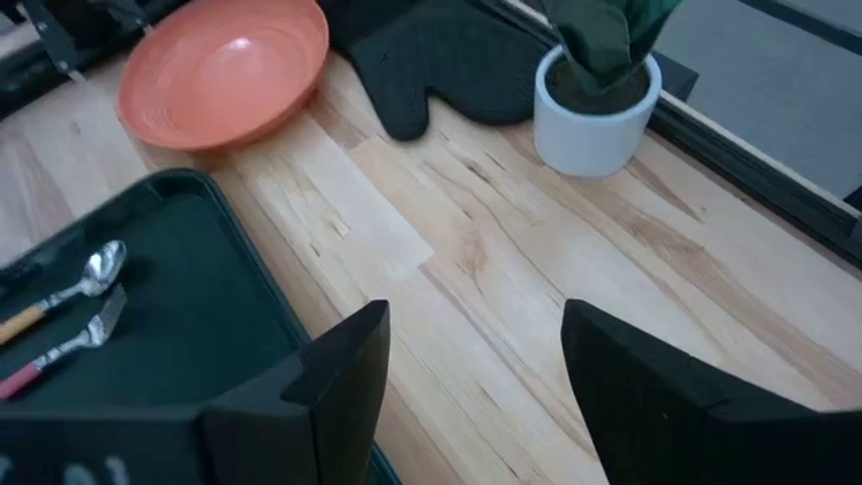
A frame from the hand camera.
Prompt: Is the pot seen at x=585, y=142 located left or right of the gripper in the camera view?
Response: Right.

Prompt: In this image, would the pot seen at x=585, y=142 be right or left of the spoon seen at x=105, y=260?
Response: Right.

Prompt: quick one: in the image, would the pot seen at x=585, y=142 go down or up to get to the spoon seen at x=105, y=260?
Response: Down.

